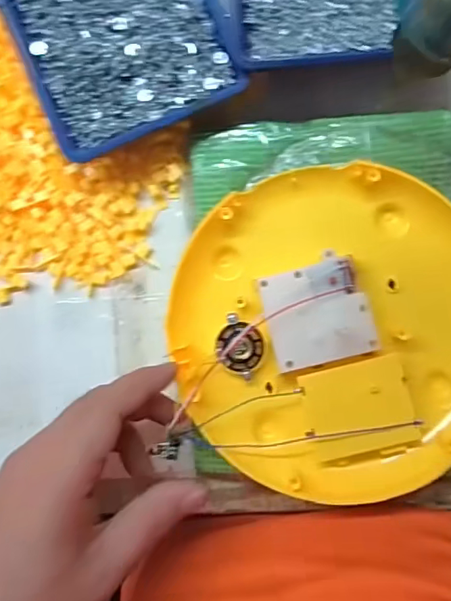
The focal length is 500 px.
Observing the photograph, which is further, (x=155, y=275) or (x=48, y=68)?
(x=155, y=275)

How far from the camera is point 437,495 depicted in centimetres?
32.1

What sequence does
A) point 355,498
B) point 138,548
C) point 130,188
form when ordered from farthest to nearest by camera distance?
point 130,188 > point 355,498 > point 138,548

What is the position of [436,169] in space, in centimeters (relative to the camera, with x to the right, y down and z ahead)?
(13.0, -8.2, 30.1)

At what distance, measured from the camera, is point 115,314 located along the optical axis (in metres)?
0.334

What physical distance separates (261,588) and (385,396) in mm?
124

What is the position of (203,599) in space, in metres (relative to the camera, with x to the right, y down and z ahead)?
(-0.012, 0.164, 0.298)

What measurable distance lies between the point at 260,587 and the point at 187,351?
13.3cm

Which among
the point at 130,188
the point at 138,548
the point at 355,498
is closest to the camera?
the point at 138,548

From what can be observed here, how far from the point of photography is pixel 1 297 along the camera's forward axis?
1.101 feet

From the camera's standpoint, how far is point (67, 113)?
290 mm

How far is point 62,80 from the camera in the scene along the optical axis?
28.6 cm

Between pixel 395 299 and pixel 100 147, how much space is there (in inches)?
7.77

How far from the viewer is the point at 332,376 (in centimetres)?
28.3

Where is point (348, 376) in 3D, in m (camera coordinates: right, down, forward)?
(0.068, 0.040, 0.282)

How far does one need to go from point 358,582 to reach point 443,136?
259 millimetres

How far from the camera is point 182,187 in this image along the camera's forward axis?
1.061 feet

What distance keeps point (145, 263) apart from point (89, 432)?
122 millimetres

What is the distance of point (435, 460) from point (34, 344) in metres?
0.254

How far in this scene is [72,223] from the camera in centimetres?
32.6

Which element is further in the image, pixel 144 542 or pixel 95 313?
pixel 95 313

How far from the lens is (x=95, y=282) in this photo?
0.330 m
